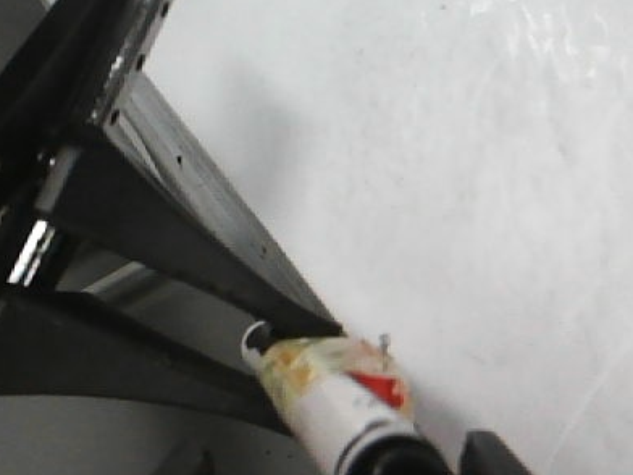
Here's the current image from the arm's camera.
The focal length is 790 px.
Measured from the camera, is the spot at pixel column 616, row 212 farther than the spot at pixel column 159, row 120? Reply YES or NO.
NO.
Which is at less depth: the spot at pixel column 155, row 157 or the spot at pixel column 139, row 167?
spot at pixel column 139, row 167
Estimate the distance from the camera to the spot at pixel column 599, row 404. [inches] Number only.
7.9
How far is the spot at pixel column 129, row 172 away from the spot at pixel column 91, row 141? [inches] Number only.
0.4
